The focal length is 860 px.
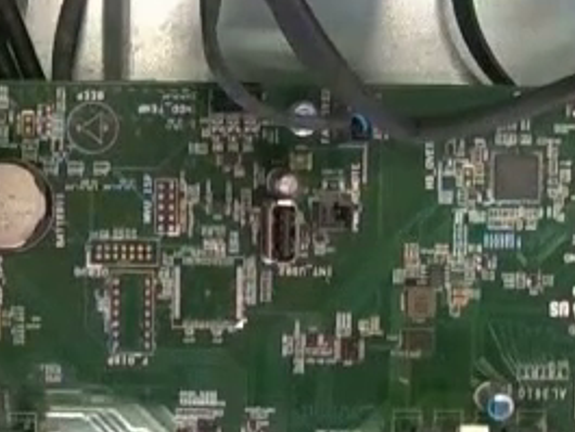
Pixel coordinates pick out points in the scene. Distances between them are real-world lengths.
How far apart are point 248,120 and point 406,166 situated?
0.040m

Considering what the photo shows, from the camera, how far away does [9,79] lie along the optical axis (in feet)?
0.690

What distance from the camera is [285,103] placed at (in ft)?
0.689

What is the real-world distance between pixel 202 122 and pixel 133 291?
0.146 ft

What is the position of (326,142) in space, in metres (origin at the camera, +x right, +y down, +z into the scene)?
(0.009, -0.018, 0.211)

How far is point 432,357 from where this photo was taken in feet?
0.709

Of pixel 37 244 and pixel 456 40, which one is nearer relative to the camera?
pixel 37 244

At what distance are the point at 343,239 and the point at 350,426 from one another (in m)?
0.046

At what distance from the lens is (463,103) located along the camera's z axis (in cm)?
21.4

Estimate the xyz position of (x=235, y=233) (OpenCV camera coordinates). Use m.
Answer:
(-0.013, 0.004, 0.210)

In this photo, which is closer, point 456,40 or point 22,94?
point 22,94

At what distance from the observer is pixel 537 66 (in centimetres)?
23.2

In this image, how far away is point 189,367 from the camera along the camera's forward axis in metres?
0.209

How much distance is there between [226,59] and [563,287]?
100mm

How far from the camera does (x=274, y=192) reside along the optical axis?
20.1cm

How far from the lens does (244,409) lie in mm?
211

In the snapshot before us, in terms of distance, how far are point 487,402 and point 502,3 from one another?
0.102 meters

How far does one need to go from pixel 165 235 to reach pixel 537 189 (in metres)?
0.091

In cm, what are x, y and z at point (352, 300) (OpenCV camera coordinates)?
(1.5, 2.1, 21.3)

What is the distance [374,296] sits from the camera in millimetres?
214
